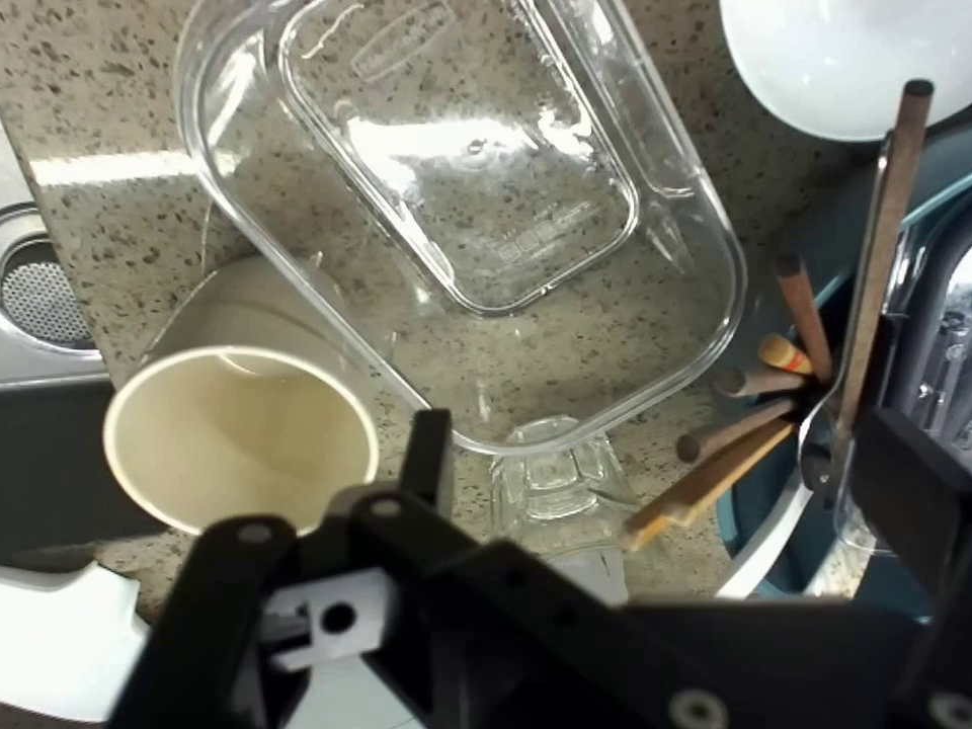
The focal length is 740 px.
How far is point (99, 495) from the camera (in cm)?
43.2
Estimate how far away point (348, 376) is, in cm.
25.9
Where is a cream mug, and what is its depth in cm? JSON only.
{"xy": [237, 418], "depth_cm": 32.1}
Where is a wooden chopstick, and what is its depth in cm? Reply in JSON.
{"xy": [791, 271], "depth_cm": 19.2}
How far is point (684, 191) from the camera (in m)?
0.33
